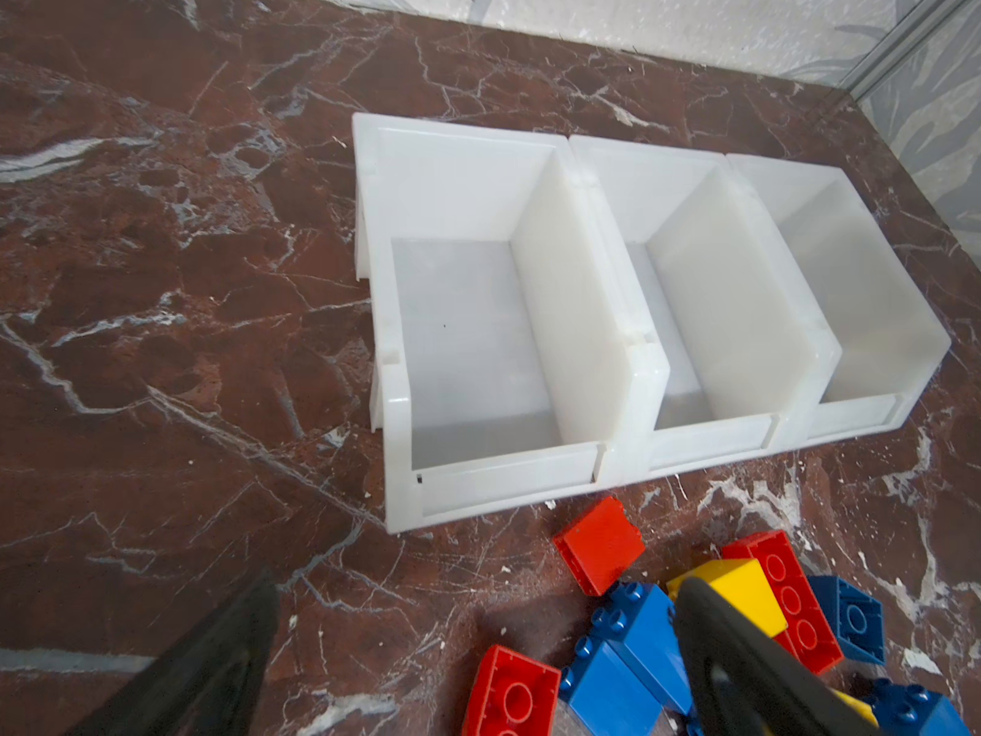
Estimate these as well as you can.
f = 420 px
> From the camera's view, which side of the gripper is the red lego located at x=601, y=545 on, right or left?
Right
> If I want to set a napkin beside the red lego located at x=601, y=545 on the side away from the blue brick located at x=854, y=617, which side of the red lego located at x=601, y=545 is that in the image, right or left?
Left
